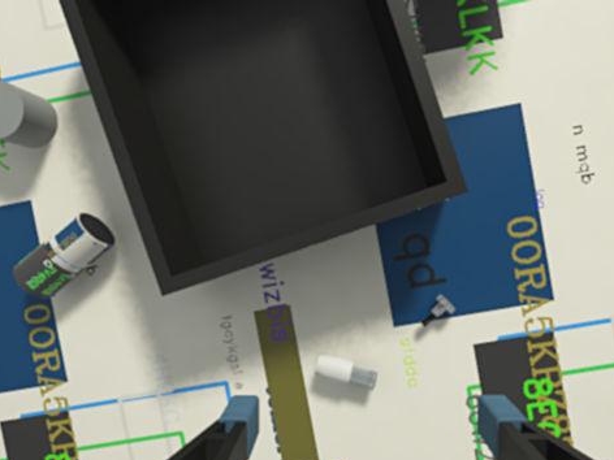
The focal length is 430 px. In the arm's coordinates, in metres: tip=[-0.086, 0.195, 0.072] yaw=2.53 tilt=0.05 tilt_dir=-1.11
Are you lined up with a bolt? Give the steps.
Bolt: pixel (439, 309)
Where the gripper would land: (362, 332)
Error right in the image ≈ 0.043 m
Error up in the image ≈ 0.015 m
Image right, in the arm's axes = (cos(yaw), sin(yaw)) = (cos(2.53), sin(2.53)) = (-0.819, 0.574)
Image up, in the arm's axes = (-sin(yaw), cos(yaw)) = (-0.574, -0.819)
Move = error right · image right + error up · image up = 0.043 · (-0.819, 0.574) + 0.015 · (-0.574, -0.819) = (-0.044, 0.012) m
Target = tip + move = (-0.086, 0.195) + (-0.044, 0.012) = (-0.130, 0.207) m
Distance to move = √((-0.044)² + 0.012²) = 0.046 m
Lined up (within 0.02 m)? 0.046 ≥ 0.02, so no
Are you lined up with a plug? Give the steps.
Plug: pixel (346, 372)
Where the gripper would land: (362, 332)
Error right in the image ≈ -0.010 m
Error up in the image ≈ -0.019 m
Image right, in the arm's axes = (cos(yaw), sin(yaw)) = (cos(2.53), sin(2.53)) = (-0.819, 0.574)
Image up, in the arm's axes = (-sin(yaw), cos(yaw)) = (-0.574, -0.819)
Move = error right · image right + error up · image up = -0.010 · (-0.819, 0.574) + (-0.019) · (-0.574, -0.819) = (0.019, 0.010) m
Target = tip + move = (-0.086, 0.195) + (0.019, 0.010) = (-0.067, 0.205) m
Distance to move = √(0.019² + 0.010²) = 0.021 m
Lined up (within 0.02 m)? 0.021 ≥ 0.02, so no
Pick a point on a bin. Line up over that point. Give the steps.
Bin: pixel (262, 124)
Where the gripper would land: (362, 332)
Error right in the image ≈ -0.059 m
Error up in the image ≈ 0.125 m
Image right, in the arm's axes = (cos(yaw), sin(yaw)) = (cos(2.53), sin(2.53)) = (-0.819, 0.574)
Image up, in the arm's axes = (-sin(yaw), cos(yaw)) = (-0.574, -0.819)
Move = error right · image right + error up · image up = -0.059 · (-0.819, 0.574) + 0.125 · (-0.574, -0.819) = (-0.023, -0.136) m
Target = tip + move = (-0.086, 0.195) + (-0.023, -0.136) = (-0.109, 0.059) m
Distance to move = √((-0.023)² + (-0.136)²) = 0.138 m
Lined up to begin with (within 0.02 m)? 0.138 ≥ 0.02, so no
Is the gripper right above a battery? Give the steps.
Battery: pixel (64, 255)
Where the gripper would land: (362, 332)
Error right in the image ≈ -0.167 m
Error up in the image ≈ 0.049 m
Image right, in the arm's axes = (cos(yaw), sin(yaw)) = (cos(2.53), sin(2.53)) = (-0.819, 0.574)
Image up, in the arm's axes = (-sin(yaw), cos(yaw)) = (-0.574, -0.819)
Move = error right · image right + error up · image up = -0.167 · (-0.819, 0.574) + 0.049 · (-0.574, -0.819) = (0.109, -0.136) m
Target = tip + move = (-0.086, 0.195) + (0.109, -0.136) = (0.023, 0.059) m
Distance to move = √(0.109² + (-0.136)²) = 0.174 m
Lined up (within 0.02 m)? 0.174 ≥ 0.02, so no
